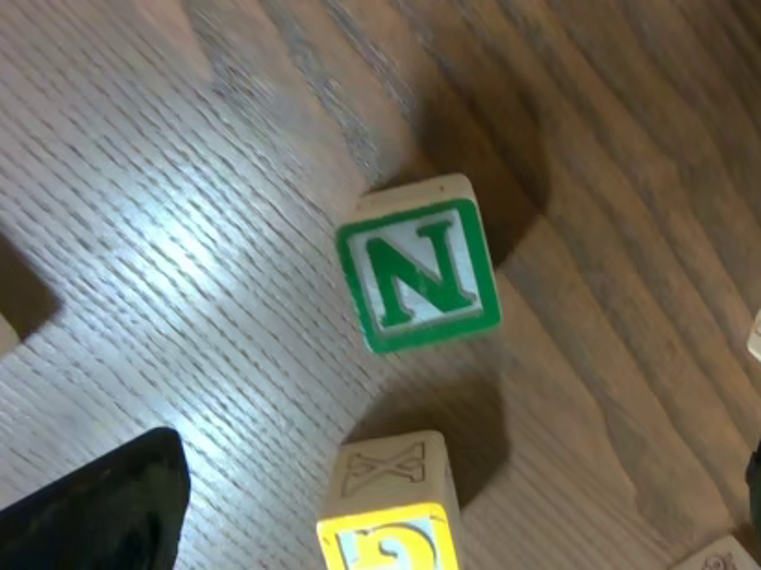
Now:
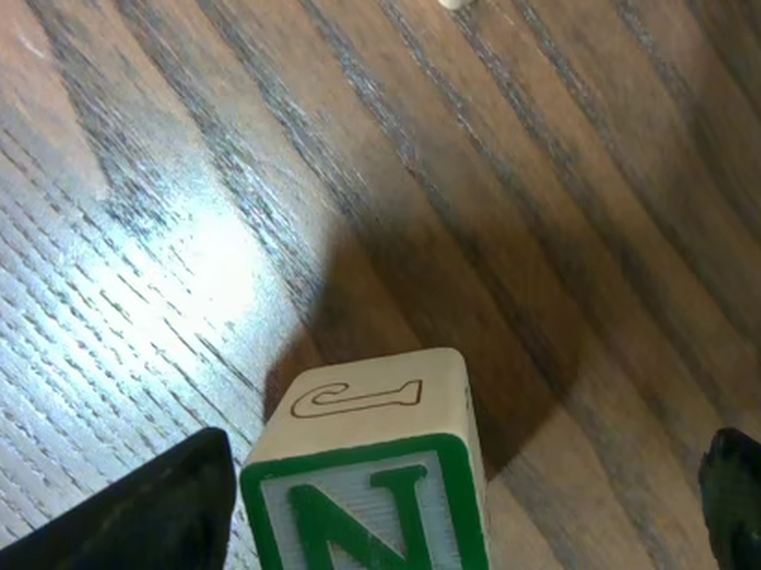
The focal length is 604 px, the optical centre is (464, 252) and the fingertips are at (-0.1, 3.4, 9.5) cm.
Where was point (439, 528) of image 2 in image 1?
[462, 263]
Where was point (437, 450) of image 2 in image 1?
[458, 209]
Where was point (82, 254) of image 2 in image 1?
[197, 122]
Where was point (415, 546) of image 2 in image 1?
[447, 276]
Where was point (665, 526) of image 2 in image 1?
[621, 301]
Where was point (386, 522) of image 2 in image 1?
[427, 260]
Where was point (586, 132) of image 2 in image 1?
[545, 12]
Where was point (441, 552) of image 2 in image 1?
[464, 281]
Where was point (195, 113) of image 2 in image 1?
[271, 15]
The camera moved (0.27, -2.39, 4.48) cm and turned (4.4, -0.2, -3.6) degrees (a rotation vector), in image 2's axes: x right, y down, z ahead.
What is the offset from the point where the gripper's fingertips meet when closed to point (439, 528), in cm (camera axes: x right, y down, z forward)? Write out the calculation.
In image 1: (462, 263)
Lens distortion: small
Corrected for the turn = (462, 263) rotated by (-4.4, 0.2, 3.6) degrees = (462, 309)
Shift in y = 309 - 528 = -219 px
Pixels from centre = 309 - 252 = 57 px
Depth = (focal length * move down - pixels from centre * move ahead) / shift = (604 * (-2.39) - 57 * 4.48) / (-219) = (-1443.56 - 255.36) / (-219) = -1698.92 / (-219) = 7.8 cm
Right of the camera = (x - centre x) * depth / focal length = (439 - 464) * 7.8 / 604 = -0.3 cm
Down from the camera = (y - centre y) * depth / focal length = (528 - 252) * 7.8 / 604 = 3.6 cm
From the fingertips = (right, down, depth) - fingertips = (-0.3, 3.6, 7.8) - (-0.1, 3.4, 9.5) = (-0.2, 0.2, -1.7) cm
Between the fingers? yes
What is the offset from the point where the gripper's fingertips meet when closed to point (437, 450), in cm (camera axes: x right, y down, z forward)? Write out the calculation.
In image 1: (458, 209)
Lens distortion: small
Corrected for the turn = (458, 209) rotated by (-4.4, 0.2, 3.6) degrees = (461, 255)
Shift in y = 255 - 450 = -195 px
Pixels from centre = 255 - 252 = 3 px
Depth = (focal length * move down - pixels from centre * move ahead) / shift = (604 * (-2.39) - 3 * 4.48) / (-195) = (-1443.56 - 13.44) / (-195) = -1457 / (-195) = 7.5 cm
Right of the camera = (x - centre x) * depth / focal length = (437 - 464) * 7.5 / 604 = -0.3 cm
Down from the camera = (y - centre y) * depth / focal length = (450 - 252) * 7.5 / 604 = 2.5 cm
From the fingertips = (right, down, depth) - fingertips = (-0.3, 2.5, 7.5) - (-0.1, 3.4, 9.5) = (-0.2, -0.9, -2.0) cm
Between the fingers? maybe
